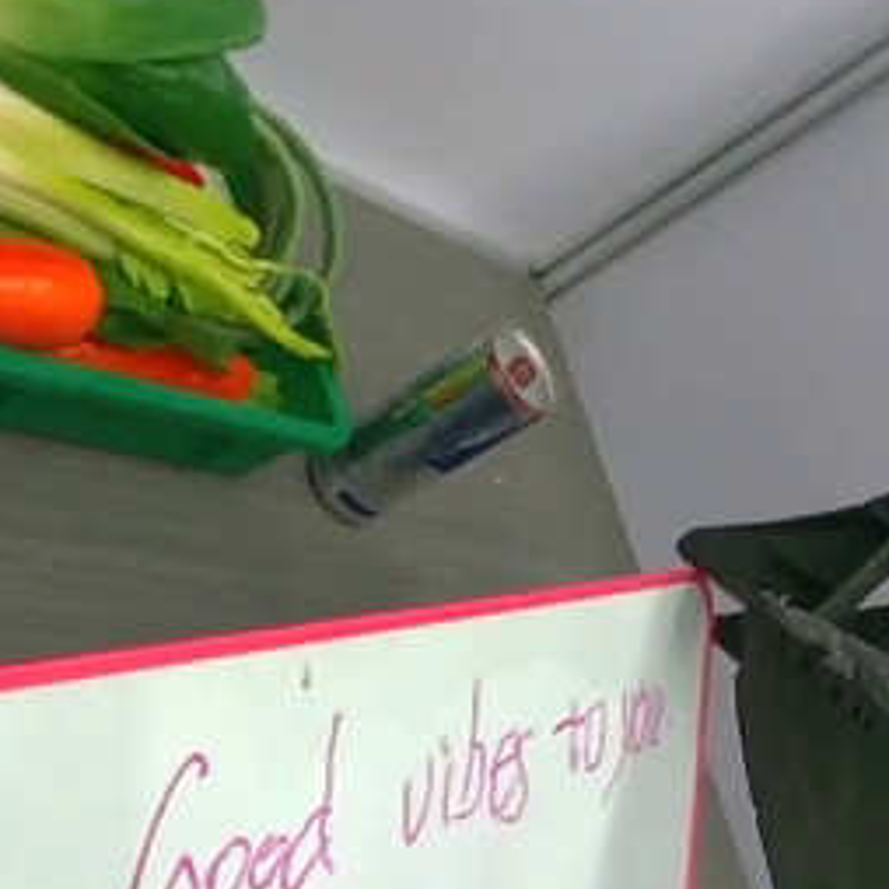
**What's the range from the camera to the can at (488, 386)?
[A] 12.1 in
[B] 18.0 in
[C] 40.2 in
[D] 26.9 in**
D

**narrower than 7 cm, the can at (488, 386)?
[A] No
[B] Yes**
B

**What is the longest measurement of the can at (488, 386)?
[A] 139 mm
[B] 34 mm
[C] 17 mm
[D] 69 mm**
A

